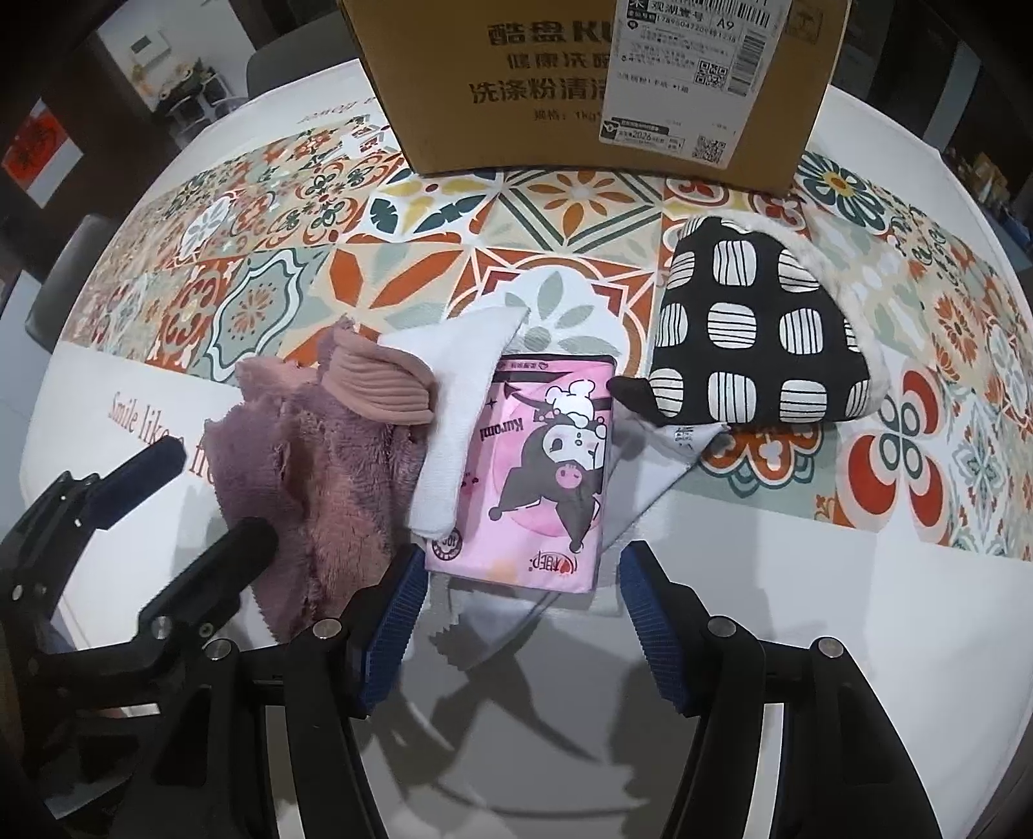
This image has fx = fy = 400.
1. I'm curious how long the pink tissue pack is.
66 millimeters.
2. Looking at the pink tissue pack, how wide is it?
38 millimeters.
